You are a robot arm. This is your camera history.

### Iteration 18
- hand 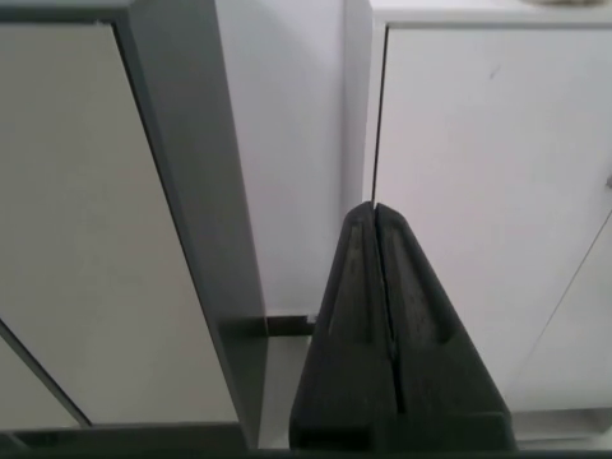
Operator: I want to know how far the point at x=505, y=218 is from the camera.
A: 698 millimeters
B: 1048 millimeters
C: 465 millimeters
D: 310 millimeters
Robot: D
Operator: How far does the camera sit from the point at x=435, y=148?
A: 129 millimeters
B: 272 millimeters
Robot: B

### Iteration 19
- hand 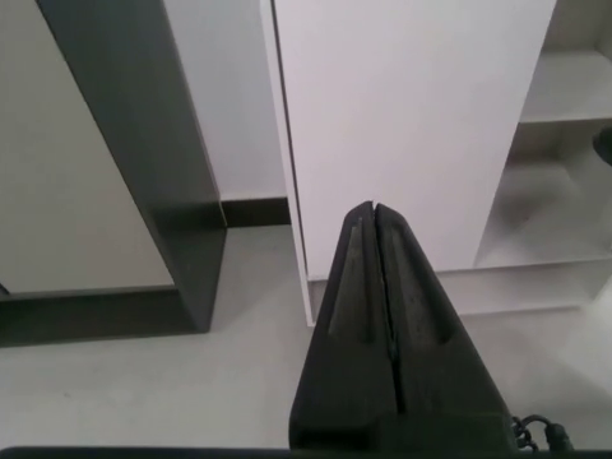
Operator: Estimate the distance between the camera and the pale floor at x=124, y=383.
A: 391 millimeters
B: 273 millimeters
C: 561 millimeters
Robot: C
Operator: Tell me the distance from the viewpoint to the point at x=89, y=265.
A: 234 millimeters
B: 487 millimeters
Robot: B
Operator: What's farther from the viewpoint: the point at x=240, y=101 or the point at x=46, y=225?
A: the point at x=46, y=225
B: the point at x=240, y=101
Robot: B
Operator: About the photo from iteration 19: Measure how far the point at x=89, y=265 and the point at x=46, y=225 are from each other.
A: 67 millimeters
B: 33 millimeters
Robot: A
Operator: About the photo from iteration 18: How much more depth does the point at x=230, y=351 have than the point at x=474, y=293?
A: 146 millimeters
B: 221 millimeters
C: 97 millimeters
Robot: C
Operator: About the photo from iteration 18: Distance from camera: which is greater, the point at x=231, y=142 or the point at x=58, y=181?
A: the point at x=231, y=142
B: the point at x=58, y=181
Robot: A
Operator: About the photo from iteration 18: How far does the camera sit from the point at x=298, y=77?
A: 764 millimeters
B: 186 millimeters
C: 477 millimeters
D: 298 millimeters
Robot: C
